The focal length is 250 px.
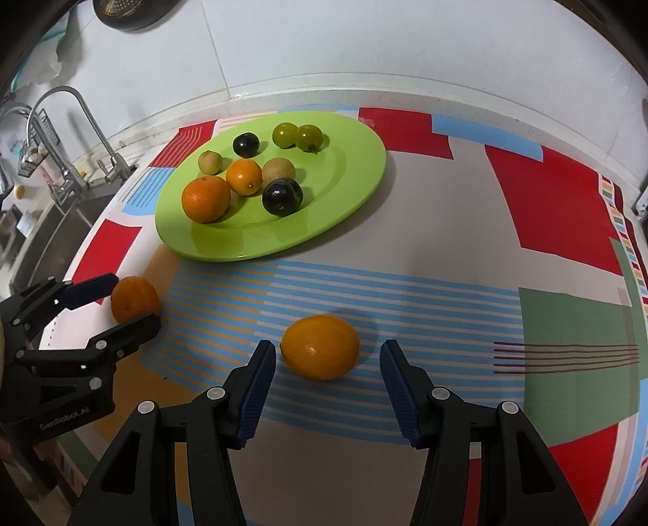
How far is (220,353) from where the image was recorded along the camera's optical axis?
13.6cm

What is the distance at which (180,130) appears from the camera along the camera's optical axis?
30.0cm

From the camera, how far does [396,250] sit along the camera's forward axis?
0.523 feet

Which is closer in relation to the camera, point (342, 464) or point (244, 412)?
point (244, 412)

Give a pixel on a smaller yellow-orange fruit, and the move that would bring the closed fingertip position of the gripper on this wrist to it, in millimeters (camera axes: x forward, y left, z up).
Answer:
[319,346], offset (-24, 5, 7)

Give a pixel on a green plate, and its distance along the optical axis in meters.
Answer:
(357, 178), 0.177 meters

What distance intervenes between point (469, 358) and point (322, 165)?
0.190m

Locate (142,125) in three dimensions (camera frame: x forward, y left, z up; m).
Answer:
(0.308, 0.355, 0.292)

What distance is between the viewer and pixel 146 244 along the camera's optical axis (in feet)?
0.640

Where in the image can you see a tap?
(100, 133)

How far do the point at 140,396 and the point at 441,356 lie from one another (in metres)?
0.196

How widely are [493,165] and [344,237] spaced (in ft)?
0.620

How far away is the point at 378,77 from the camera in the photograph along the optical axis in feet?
0.719

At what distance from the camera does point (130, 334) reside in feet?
0.362

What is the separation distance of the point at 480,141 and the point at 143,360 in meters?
0.386

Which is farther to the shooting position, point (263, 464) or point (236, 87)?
point (236, 87)

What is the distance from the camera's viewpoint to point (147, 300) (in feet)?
0.438

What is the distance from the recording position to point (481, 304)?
5.27 inches

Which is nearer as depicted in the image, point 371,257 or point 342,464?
point 342,464

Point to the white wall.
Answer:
(155, 57)

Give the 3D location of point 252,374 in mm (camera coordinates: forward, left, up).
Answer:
(89, 29, -37)
